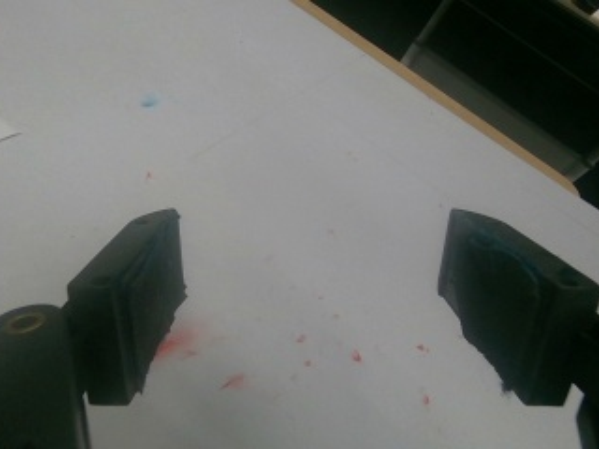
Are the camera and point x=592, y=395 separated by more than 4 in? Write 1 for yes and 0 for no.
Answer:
0
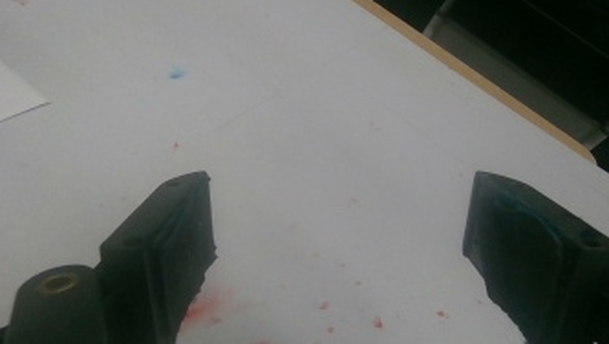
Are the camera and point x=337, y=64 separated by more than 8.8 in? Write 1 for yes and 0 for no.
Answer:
1
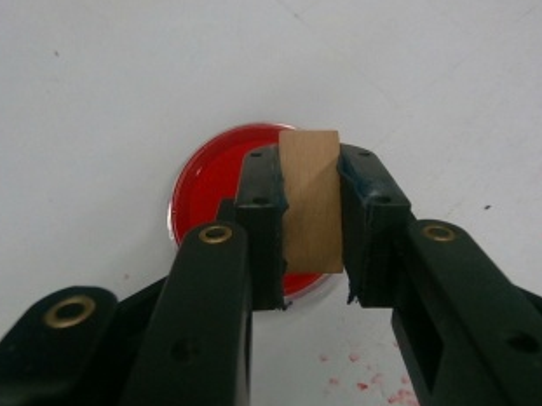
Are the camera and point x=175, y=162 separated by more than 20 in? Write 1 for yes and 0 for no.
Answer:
0
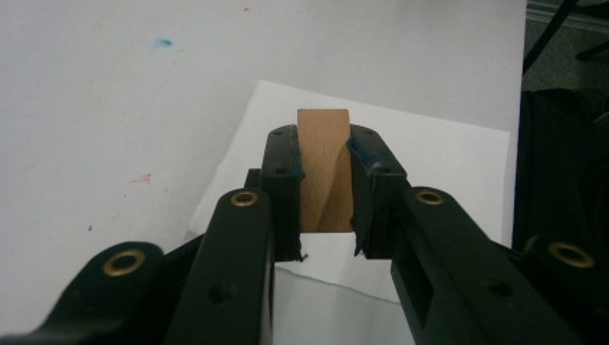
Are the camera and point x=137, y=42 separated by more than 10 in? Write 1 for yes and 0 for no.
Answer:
0
